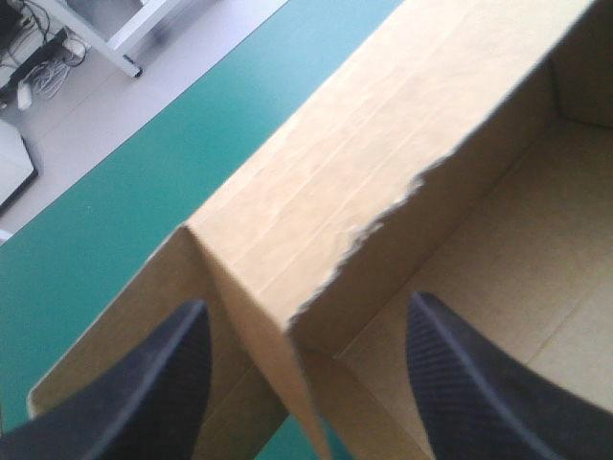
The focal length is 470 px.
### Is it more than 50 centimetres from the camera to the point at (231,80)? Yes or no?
Yes.

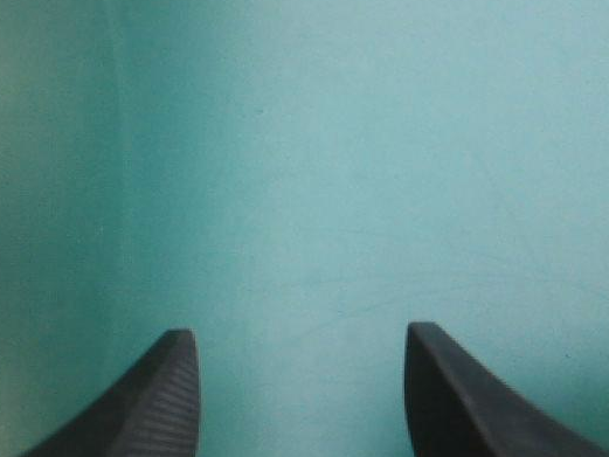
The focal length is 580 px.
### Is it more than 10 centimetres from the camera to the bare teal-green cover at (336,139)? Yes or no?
Yes.

